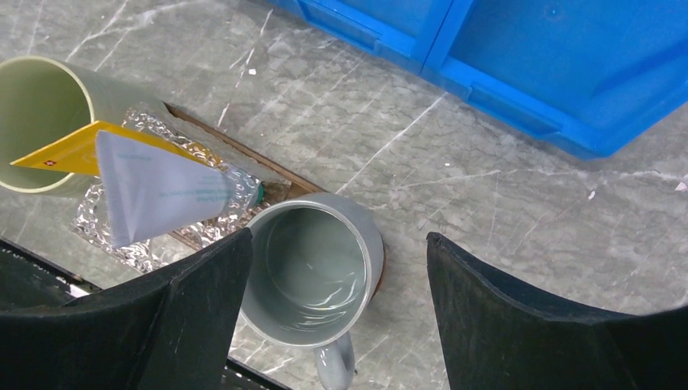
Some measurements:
Question: Is the grey mug seen at (311, 268) on the left or right of the gripper as seen in the photo? Use a full sentence.
Answer: To center on the grey mug seen at (311, 268), the arm must translate left.

Question: How far forward until the jaws are level with the white tube seen at (159, 190)? Use a full sentence.
Answer: The remaining forward travel before the fingers are even with the white tube seen at (159, 190) is 2.8 centimetres.

Question: sideways move needed to align with the white tube seen at (159, 190)? Use a full sentence.
Answer: The left-right offset of the white tube seen at (159, 190) with respect to the end effector is 8.7 centimetres left.

